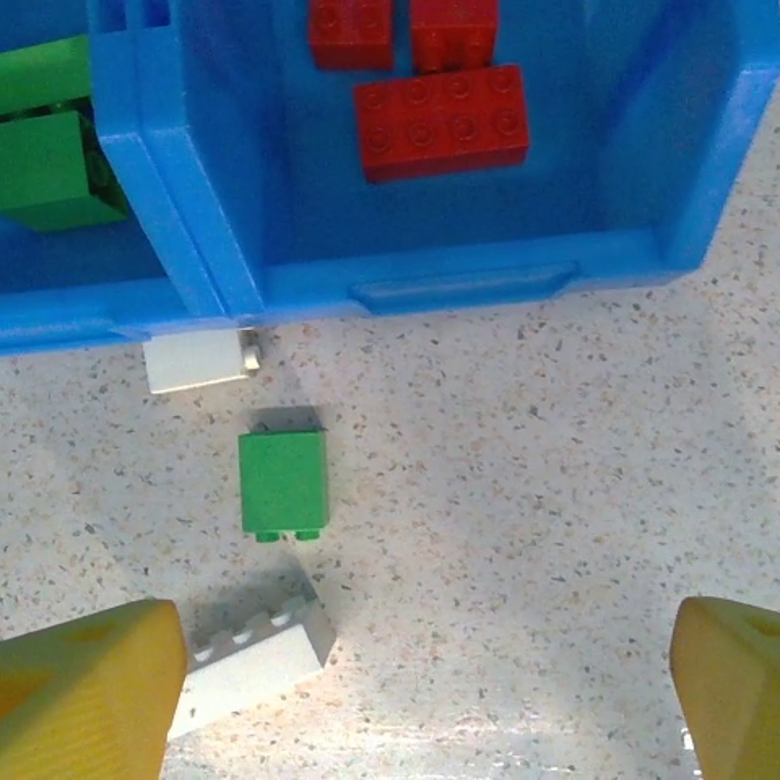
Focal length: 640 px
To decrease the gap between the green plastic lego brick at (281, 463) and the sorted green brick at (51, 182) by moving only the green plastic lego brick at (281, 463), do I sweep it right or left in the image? left
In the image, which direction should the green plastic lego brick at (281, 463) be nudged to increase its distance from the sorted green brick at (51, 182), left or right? right
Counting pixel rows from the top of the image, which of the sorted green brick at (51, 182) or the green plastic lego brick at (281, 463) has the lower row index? the sorted green brick
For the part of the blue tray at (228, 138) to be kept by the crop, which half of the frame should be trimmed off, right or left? right
